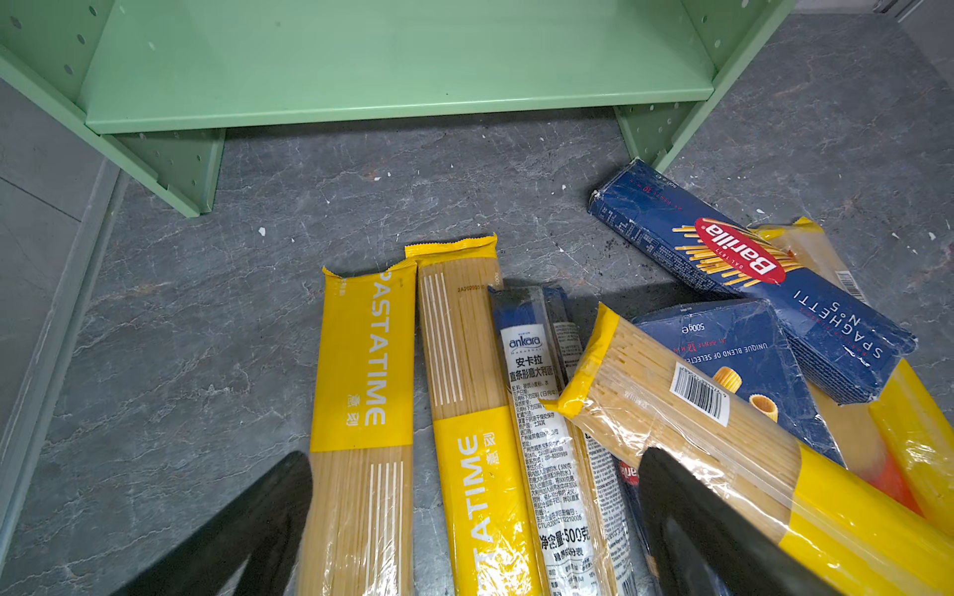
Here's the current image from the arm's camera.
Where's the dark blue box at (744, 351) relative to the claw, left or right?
right
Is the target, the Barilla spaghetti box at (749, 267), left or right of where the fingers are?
right
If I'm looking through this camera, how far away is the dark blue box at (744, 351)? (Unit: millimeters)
264
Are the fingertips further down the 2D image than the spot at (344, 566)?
no
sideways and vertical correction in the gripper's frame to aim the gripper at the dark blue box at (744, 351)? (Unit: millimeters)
right by 212, down by 75
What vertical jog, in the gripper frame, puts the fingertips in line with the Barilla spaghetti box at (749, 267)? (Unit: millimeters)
down by 34
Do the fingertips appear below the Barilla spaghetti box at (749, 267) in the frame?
yes
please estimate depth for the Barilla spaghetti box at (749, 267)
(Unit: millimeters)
298
